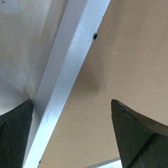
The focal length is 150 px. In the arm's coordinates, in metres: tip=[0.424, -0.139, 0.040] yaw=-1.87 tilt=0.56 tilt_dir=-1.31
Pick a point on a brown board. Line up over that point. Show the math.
Brown board: pixel (149, 52)
Spot straight below the gripper: (68, 98)
Gap right in the image ≈ 0.108 m
Gap up in the image ≈ 0.030 m
Image right, in the arm's axes = (cos(yaw), sin(yaw)) = (cos(-1.87), sin(-1.87)) = (-0.295, -0.956)
Image up, in the arm's axes = (-sin(yaw), cos(yaw)) = (0.956, -0.295)
Move = gap right × image right + gap up × image up = 0.108 × (-0.295, -0.956) + 0.030 × (0.956, -0.295) = (-0.003, -0.112) m
New position = tip + move = (0.424, -0.139) + (-0.003, -0.112) = (0.421, -0.251) m
Length of the move = √((-0.003)² + (-0.112)²) = 0.112 m
Lined up before moving (within 0.02 m)? 0.112 ≥ 0.02, so no
